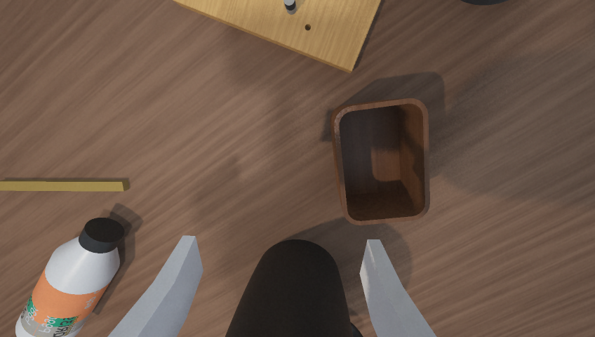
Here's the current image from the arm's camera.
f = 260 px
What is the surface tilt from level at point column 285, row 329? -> 90 deg
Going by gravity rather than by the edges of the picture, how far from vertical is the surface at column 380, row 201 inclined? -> 0 deg
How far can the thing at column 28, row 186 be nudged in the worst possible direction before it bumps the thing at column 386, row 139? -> 19.1 cm
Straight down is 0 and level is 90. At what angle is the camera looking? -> 14 deg
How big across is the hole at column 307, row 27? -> 0.4 cm
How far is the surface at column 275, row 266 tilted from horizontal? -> 87 deg
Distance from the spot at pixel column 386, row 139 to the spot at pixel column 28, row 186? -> 33.0 cm
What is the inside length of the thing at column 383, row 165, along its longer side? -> 7.4 cm
